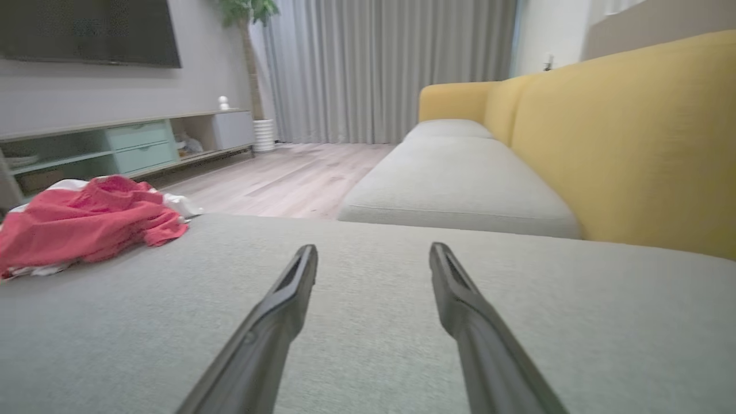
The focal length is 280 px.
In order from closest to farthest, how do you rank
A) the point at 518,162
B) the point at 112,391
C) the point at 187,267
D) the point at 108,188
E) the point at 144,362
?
the point at 112,391 → the point at 144,362 → the point at 187,267 → the point at 108,188 → the point at 518,162

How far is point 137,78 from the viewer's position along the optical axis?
84.61 inches

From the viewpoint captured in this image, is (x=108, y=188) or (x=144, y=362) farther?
(x=108, y=188)

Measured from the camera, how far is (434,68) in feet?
10.733

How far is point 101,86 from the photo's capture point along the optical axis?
1.919 metres

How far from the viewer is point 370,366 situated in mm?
217

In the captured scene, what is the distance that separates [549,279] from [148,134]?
249.9 cm

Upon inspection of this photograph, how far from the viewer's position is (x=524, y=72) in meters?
2.466

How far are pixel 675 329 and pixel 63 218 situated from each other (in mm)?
699

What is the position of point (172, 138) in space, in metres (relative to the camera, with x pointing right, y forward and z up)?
(-1.488, 2.116, 0.695)

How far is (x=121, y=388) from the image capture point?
21.2cm

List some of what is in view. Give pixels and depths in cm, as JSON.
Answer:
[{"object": "garment", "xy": [80, 224], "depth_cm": 36.0}]

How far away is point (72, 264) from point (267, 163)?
8.469ft

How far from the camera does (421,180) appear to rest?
75.0 centimetres

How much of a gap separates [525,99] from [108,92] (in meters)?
2.725

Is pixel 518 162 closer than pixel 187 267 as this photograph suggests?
No

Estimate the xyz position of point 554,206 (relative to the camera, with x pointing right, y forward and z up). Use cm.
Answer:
(41.7, 62.7, 5.4)

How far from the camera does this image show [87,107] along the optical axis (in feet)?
6.069
